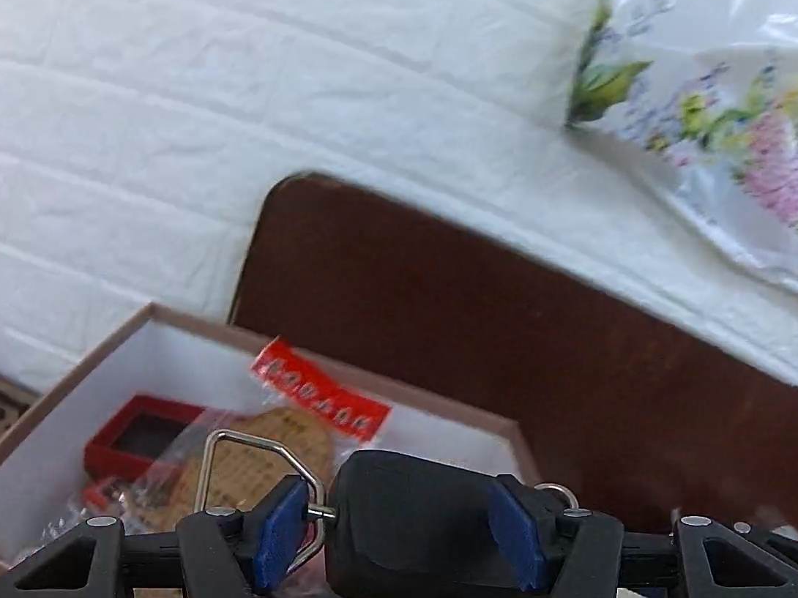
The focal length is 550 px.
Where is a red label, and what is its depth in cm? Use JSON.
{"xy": [321, 400], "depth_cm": 37.8}
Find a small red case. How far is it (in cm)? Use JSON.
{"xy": [141, 440], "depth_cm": 36.6}
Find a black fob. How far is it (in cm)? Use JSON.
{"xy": [412, 535], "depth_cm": 13.8}
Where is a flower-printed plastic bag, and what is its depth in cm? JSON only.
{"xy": [763, 140], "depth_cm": 32.6}
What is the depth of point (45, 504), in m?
0.258
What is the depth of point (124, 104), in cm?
33.3
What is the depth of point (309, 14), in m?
0.320
